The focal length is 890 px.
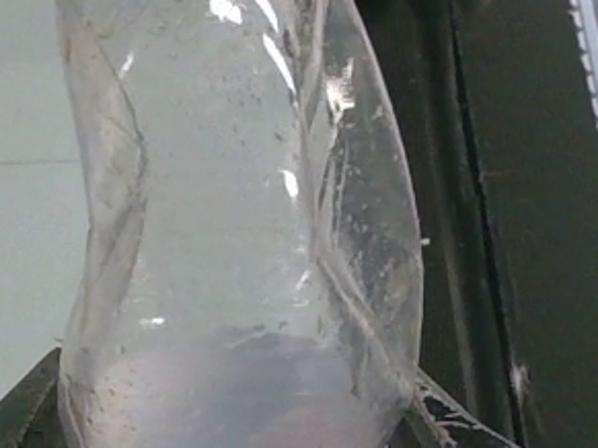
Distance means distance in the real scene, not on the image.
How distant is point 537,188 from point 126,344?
0.333 m

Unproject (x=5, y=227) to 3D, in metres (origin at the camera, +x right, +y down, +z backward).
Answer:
(-0.130, 0.001, -0.383)

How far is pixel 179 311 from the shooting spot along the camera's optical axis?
0.310 ft

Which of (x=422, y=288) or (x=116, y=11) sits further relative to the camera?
(x=422, y=288)

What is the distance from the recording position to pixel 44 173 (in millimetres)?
391

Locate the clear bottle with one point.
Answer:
(237,216)

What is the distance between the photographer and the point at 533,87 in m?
0.416

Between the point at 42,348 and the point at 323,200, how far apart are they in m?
0.298

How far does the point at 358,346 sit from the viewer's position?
10.1 cm

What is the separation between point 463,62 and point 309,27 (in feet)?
1.071

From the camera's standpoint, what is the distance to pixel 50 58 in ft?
1.335

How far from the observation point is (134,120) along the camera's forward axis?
0.317 feet

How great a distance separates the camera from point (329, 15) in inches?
4.28

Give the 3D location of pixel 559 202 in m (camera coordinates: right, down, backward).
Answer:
(0.115, -0.009, -0.401)

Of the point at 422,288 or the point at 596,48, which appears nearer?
the point at 422,288

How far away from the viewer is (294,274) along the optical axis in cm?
9.6

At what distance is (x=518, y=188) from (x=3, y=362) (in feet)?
0.782
